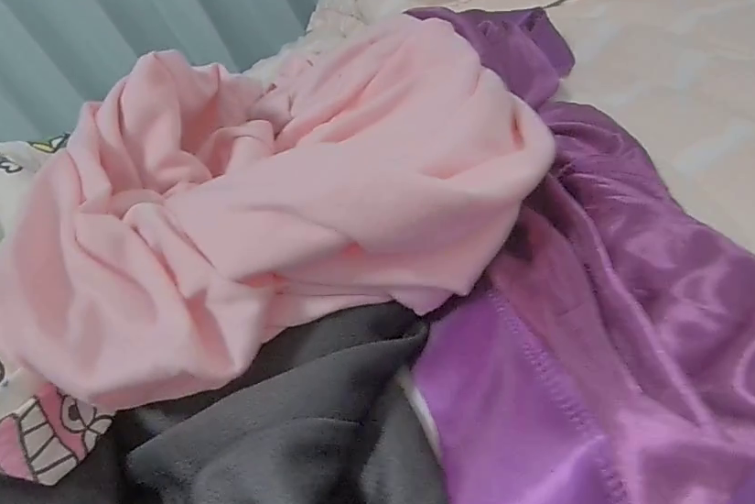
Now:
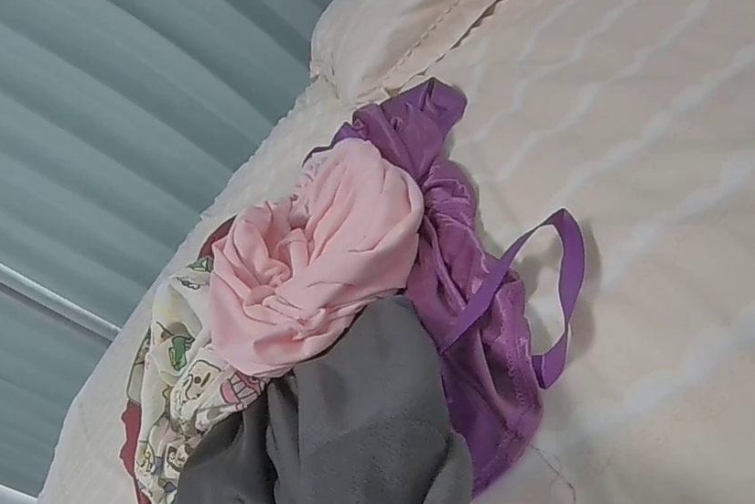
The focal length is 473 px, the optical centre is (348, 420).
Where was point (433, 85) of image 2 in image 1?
[536, 17]
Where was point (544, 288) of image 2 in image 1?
out of view
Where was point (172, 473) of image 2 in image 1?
out of view
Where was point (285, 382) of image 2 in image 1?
[139, 449]
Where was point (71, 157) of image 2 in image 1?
[5, 41]
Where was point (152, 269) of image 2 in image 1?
hidden
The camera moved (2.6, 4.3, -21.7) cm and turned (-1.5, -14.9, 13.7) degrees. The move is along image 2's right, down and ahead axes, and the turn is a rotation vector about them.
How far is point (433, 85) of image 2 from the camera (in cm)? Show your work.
In image 1: (536, 17)
Lens distortion: too large to triangulate
Estimated depth ~ 42.2 cm
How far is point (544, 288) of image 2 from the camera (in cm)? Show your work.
In image 1: out of view, so can't triangulate
Estimated depth ~ 25.2 cm
